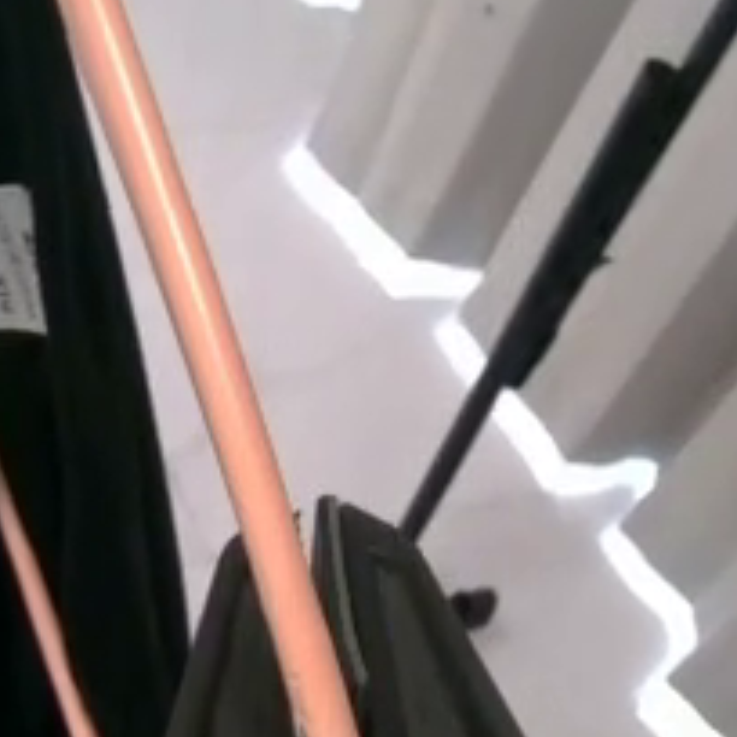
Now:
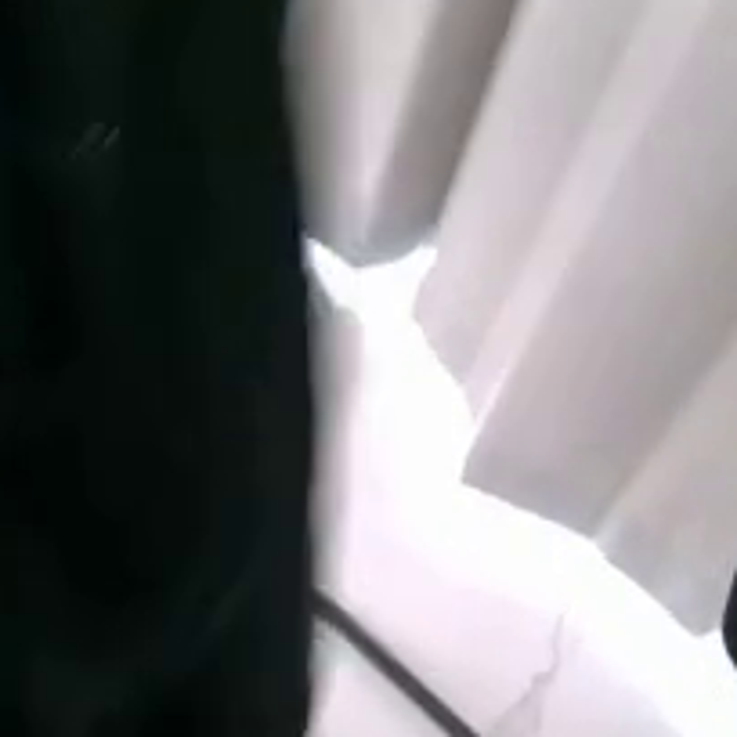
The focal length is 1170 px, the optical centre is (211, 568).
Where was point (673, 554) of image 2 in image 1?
out of view
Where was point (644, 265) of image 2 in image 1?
out of view
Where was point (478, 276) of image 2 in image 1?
[701, 504]
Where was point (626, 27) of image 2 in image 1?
out of view
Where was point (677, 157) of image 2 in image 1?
out of view
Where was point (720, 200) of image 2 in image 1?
out of view
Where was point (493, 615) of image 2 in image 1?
out of view
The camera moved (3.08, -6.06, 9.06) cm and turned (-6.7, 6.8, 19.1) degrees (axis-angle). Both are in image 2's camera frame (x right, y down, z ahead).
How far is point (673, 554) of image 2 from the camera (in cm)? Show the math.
In image 1: out of view, so can't triangulate
Estimated depth ≈ 114.4 cm
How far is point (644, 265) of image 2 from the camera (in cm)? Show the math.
In image 1: out of view, so can't triangulate
Estimated depth ≈ 98.6 cm
